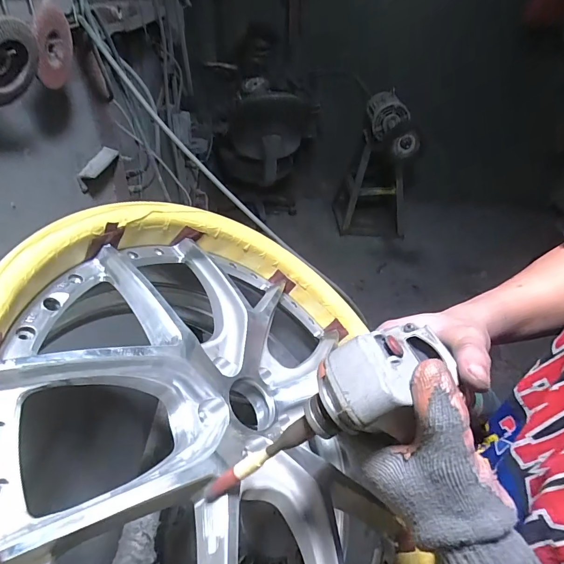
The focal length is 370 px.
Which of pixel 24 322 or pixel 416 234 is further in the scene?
pixel 416 234

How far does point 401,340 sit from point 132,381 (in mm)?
233

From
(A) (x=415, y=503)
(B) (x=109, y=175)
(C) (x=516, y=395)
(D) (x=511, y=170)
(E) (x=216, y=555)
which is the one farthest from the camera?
(D) (x=511, y=170)

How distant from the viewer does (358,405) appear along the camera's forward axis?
21.8 cm

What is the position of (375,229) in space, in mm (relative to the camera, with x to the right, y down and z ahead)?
(528, -297, 2063)

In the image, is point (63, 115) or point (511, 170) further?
point (511, 170)

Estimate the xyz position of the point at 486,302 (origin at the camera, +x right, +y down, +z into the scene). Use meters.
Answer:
(0.182, 0.018, 0.326)

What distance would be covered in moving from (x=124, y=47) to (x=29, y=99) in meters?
0.42

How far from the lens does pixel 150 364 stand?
1.082 ft

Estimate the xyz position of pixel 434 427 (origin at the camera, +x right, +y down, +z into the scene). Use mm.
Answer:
(86, 82, 208)

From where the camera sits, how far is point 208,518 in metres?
0.29

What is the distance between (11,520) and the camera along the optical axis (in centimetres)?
23.5

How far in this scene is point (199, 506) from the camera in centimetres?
30.1

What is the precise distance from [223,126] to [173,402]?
161.4cm

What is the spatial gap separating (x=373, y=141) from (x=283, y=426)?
168.8 centimetres

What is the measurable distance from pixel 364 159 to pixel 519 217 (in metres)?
0.91

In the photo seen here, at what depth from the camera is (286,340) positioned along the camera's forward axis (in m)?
0.63

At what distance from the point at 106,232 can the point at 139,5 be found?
74.3 cm

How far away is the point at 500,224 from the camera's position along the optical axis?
198.5cm

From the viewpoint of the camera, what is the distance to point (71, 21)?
1.742 feet

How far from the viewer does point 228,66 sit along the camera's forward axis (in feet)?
5.46

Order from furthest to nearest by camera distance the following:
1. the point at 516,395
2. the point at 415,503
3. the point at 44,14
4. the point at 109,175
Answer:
the point at 109,175 → the point at 44,14 → the point at 516,395 → the point at 415,503

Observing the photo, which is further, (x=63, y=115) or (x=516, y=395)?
(x=63, y=115)
